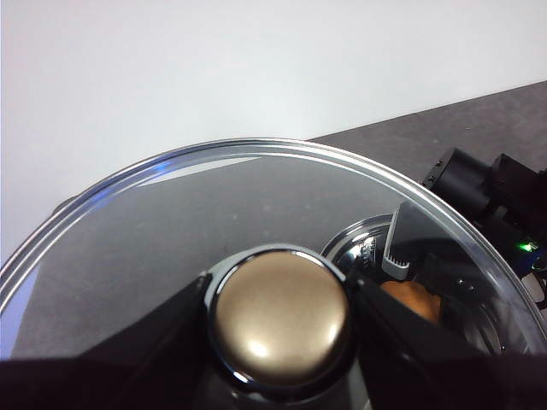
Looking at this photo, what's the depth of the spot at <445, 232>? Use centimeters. 21.6
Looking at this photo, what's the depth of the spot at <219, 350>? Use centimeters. 10.2
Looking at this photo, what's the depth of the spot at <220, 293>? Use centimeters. 11.2
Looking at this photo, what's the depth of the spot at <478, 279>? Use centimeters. 20.9
